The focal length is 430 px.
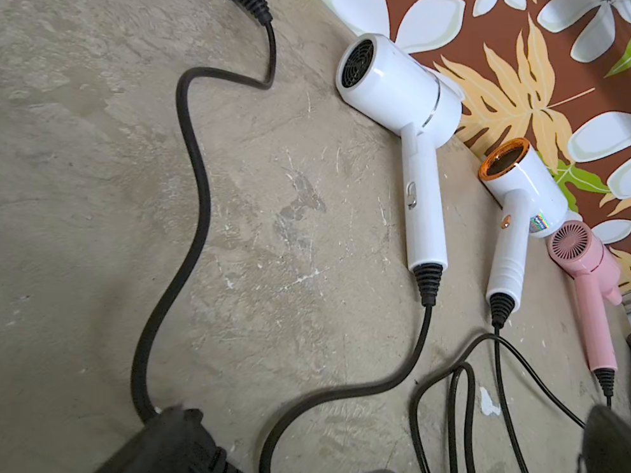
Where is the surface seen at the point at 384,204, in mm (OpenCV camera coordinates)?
(62, -27, 369)

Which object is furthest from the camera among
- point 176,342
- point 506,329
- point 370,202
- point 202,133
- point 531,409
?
point 506,329

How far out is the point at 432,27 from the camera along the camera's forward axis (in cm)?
49.1

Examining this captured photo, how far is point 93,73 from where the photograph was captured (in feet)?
0.796

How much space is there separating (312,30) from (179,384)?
322 millimetres

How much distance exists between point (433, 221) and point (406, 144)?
0.263 feet

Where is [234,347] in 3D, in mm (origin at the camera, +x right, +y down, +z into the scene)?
(-38, 51, 234)

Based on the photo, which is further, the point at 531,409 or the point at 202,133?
the point at 531,409

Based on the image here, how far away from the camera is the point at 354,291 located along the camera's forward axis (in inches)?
11.97

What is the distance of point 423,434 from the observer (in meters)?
0.294

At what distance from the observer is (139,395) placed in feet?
0.639

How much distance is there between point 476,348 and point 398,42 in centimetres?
35.5

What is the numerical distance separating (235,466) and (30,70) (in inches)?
7.75

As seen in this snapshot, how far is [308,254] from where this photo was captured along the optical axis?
29.0 cm

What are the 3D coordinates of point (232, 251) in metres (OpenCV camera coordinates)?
(-0.044, 0.006, 0.255)

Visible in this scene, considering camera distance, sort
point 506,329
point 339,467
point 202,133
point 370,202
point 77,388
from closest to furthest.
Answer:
point 77,388
point 339,467
point 202,133
point 370,202
point 506,329

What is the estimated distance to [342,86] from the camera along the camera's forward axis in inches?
14.91

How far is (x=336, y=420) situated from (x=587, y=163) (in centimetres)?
57.2

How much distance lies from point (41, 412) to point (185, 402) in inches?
2.03

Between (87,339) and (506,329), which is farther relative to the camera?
(506,329)

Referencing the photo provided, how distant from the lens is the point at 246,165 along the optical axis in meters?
0.285

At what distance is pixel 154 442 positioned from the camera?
0.092 m

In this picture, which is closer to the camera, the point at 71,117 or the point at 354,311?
the point at 71,117
